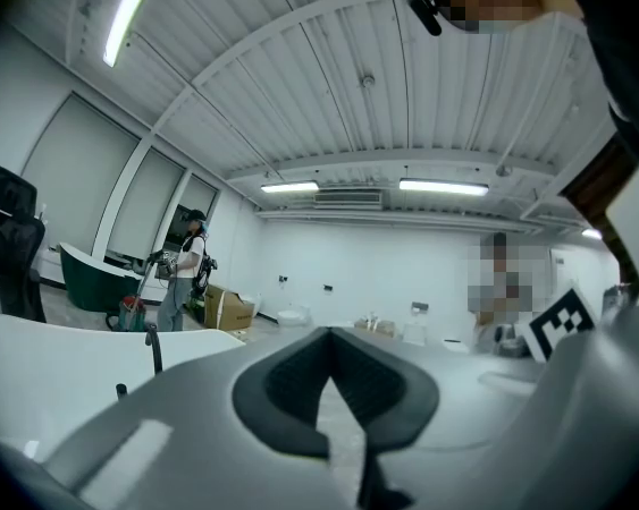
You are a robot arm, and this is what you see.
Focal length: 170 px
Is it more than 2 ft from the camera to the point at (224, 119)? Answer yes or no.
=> Yes.
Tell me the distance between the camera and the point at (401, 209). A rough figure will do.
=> Approximately 10 ft.
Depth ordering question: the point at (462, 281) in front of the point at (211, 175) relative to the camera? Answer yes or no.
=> Yes.
